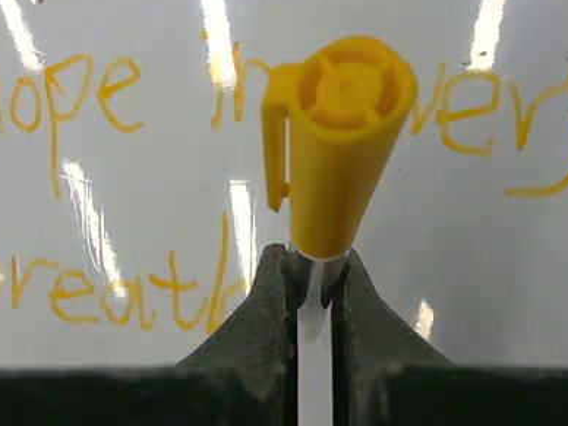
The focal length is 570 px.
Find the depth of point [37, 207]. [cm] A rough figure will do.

It's 25 centimeters away.

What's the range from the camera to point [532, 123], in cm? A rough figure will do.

Estimated at 18 centimeters.

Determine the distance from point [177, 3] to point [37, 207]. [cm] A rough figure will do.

Just about 10 centimeters.

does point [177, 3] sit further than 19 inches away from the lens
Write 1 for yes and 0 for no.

0

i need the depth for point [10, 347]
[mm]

About 265 millimeters.

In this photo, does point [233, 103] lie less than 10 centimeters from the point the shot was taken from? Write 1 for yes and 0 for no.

0

